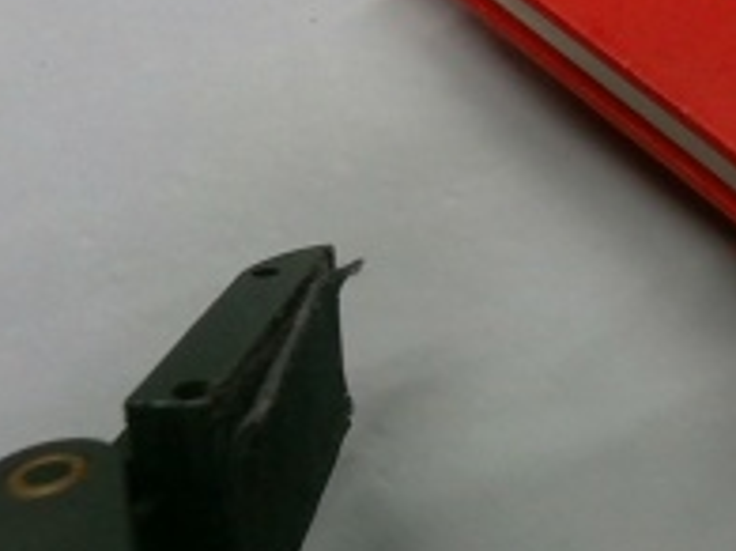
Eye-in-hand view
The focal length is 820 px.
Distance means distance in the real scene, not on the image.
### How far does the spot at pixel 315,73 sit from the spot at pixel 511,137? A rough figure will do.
4 centimetres.

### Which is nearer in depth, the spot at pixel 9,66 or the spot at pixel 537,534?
The spot at pixel 537,534.

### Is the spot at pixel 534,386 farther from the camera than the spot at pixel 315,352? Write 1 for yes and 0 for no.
1

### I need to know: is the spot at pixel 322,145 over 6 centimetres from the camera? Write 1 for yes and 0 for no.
1

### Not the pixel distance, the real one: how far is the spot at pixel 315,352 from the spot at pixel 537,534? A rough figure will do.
4 centimetres.

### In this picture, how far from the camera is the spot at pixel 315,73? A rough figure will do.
15 centimetres.

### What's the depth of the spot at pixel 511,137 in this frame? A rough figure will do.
14 centimetres.

